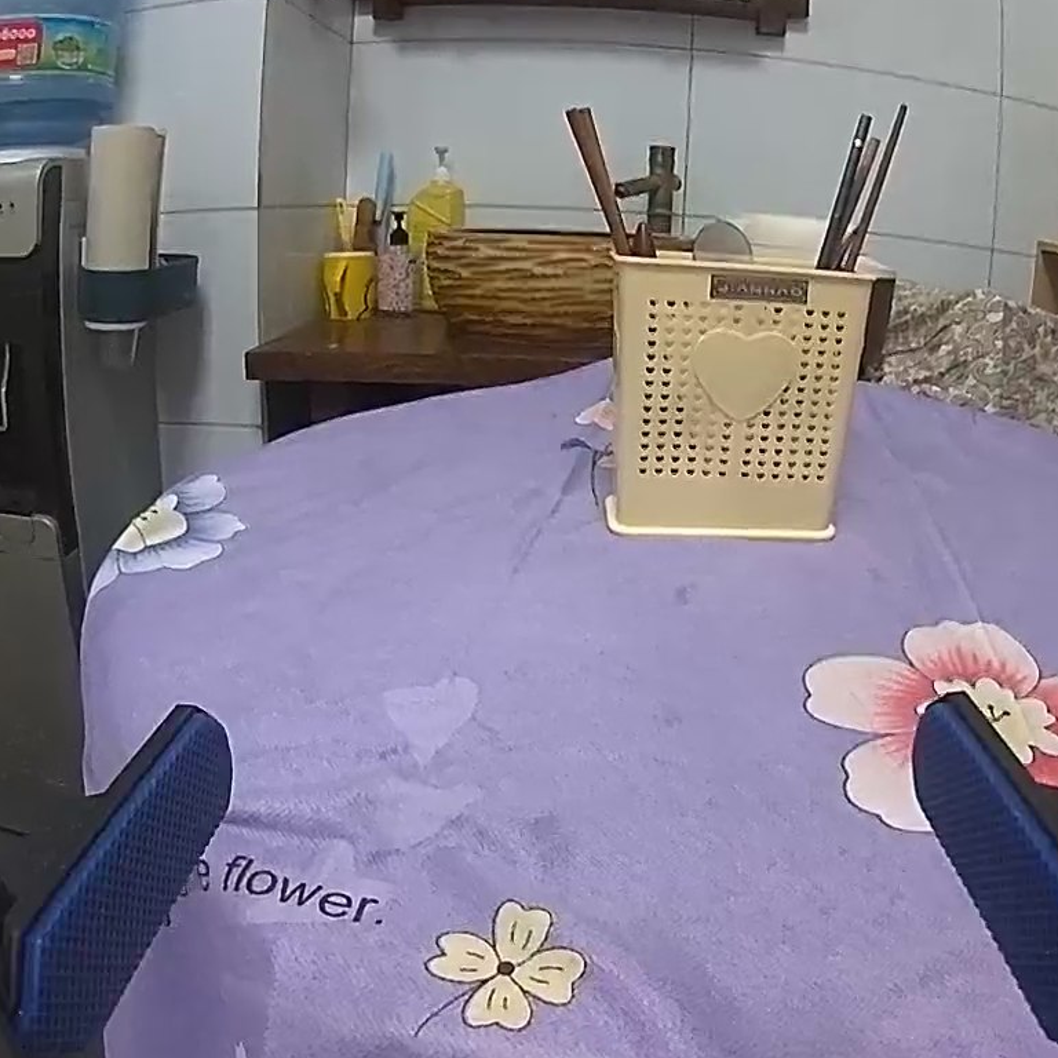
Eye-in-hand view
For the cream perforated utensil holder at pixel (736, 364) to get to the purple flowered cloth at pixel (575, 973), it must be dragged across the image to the left.
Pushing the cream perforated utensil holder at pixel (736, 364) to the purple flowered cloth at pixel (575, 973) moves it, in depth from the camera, closer
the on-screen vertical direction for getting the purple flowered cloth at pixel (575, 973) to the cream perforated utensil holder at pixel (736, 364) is up
